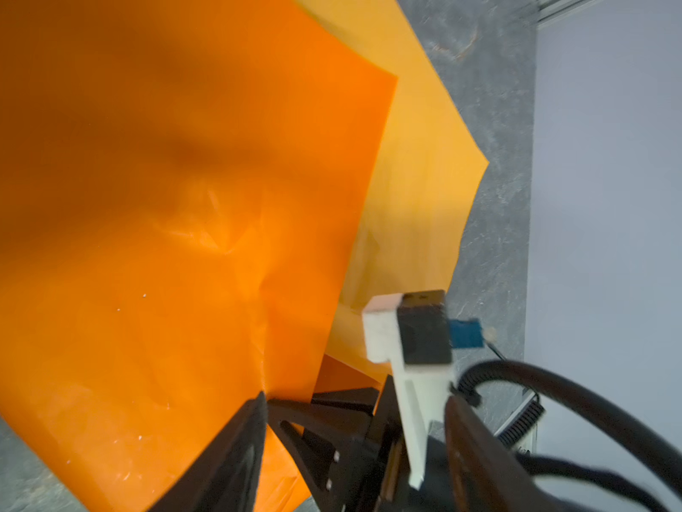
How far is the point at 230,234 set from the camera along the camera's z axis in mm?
198

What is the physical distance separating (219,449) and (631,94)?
703 mm

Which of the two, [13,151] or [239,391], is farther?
[239,391]

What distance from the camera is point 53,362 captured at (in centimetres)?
15.6

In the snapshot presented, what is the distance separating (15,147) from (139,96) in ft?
0.197

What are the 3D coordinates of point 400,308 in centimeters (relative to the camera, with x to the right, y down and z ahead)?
(3.0, 2.4, 14.4)

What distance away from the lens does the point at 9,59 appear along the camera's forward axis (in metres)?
0.136

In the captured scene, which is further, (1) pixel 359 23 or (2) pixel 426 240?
(2) pixel 426 240

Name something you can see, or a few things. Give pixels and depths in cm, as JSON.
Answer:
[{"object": "orange paper", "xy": [156, 222], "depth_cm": 17.7}]

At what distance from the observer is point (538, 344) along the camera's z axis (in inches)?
24.04

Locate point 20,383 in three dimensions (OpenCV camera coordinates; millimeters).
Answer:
(-162, 60, 150)

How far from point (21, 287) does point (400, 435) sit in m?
0.215

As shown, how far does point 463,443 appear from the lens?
0.257 feet

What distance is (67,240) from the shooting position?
0.510 feet

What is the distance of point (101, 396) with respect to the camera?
0.557ft

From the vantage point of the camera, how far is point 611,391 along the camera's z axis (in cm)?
53.1

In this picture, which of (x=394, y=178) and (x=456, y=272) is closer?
(x=394, y=178)

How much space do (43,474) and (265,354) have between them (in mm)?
124
